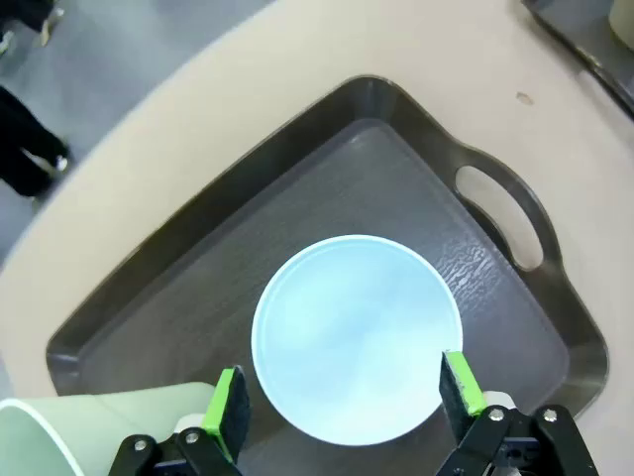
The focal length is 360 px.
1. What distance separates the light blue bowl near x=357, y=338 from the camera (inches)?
Maybe 7.4 in.
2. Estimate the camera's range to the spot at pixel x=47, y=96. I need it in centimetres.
Looks like 169.0 cm.
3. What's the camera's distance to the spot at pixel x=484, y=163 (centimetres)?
Roughly 21.2 cm from the viewpoint.
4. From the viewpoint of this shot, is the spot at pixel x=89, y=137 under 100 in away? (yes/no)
yes
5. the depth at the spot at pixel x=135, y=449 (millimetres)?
The depth is 78 mm.
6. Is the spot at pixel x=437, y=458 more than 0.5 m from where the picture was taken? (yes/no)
no
